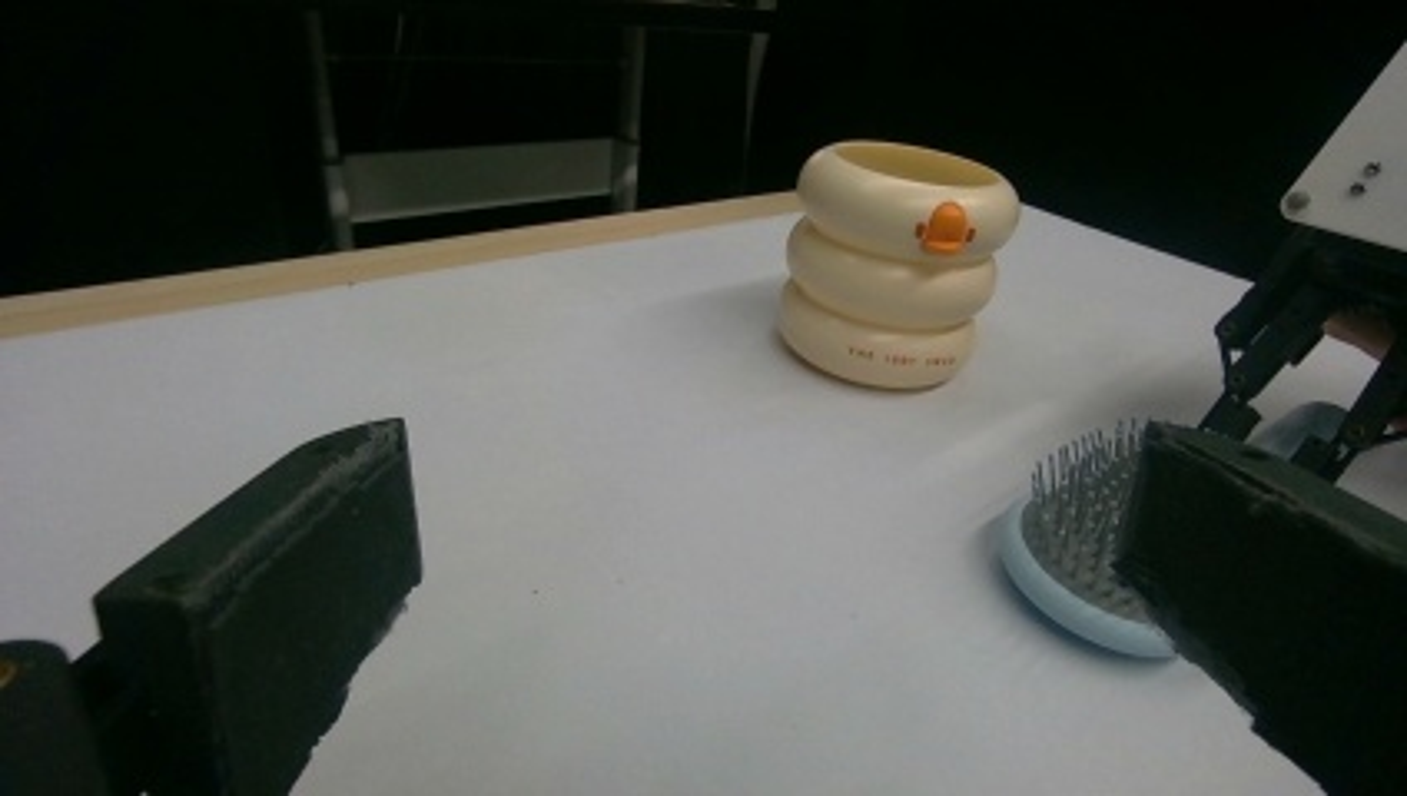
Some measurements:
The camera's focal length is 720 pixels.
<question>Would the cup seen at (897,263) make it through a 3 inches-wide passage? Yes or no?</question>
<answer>No</answer>
